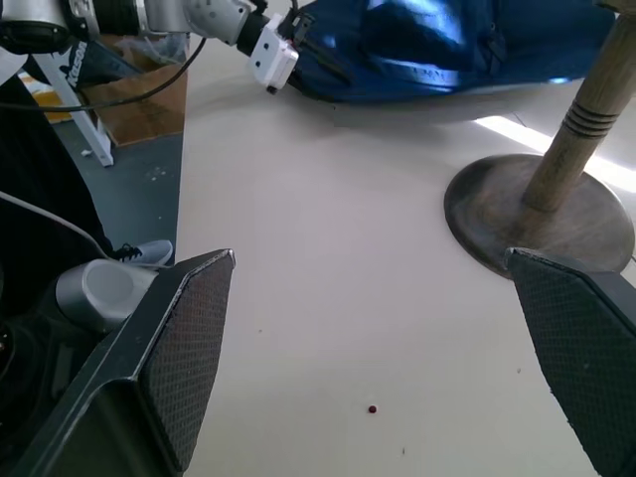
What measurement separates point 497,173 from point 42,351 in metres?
0.453

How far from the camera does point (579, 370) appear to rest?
73mm

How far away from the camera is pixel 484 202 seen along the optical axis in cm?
33.8

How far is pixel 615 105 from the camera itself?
243mm

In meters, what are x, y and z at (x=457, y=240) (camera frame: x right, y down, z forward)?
(0.121, 0.003, 0.329)

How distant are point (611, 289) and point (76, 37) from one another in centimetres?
45.9

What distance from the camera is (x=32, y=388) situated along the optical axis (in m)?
0.338

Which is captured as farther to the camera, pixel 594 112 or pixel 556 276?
pixel 594 112

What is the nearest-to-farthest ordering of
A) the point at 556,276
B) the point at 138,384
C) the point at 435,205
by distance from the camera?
the point at 138,384 → the point at 556,276 → the point at 435,205

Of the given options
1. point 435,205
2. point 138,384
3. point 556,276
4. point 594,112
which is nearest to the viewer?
point 138,384

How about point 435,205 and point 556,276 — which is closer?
point 556,276

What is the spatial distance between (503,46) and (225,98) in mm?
345

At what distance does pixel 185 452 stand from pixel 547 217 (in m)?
0.338

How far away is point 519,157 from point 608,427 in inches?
14.20

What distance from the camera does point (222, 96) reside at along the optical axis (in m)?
0.494

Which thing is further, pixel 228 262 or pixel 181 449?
pixel 228 262

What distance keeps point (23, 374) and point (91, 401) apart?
0.366 metres

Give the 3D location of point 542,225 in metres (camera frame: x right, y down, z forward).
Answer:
(0.187, -0.010, 0.317)

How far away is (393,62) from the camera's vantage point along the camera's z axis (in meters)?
0.433

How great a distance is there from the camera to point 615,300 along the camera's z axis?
6.8 cm

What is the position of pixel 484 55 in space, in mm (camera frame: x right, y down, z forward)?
(197, -210, 447)

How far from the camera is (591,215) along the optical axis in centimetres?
32.4

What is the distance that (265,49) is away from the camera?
40.3 cm
